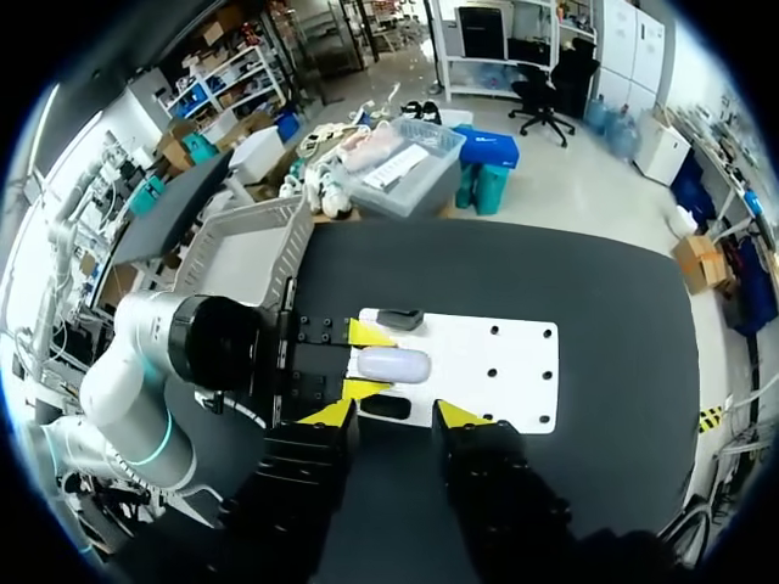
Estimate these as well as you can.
Question: To look directly at the board at 511,366, should a person sharing the camera's viewpoint turn left or right?
Answer: Right

Question: If the arm reached for the image centre instead of the board at 511,366, which way would it be off from the board at 511,366, left or right?
Answer: Left

